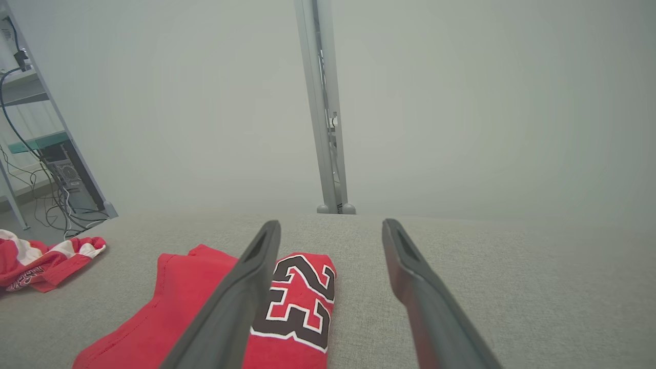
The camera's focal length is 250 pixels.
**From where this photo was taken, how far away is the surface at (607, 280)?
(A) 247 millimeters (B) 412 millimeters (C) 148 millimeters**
A

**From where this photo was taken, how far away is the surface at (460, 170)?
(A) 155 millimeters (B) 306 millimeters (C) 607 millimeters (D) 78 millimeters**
C

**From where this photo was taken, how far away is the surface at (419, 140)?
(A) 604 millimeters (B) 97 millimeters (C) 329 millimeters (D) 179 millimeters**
A

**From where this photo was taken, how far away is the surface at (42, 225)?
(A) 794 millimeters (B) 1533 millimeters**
B

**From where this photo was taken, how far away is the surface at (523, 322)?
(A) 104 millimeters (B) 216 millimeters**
B

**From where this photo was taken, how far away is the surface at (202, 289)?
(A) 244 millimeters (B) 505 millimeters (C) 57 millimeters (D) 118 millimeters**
A

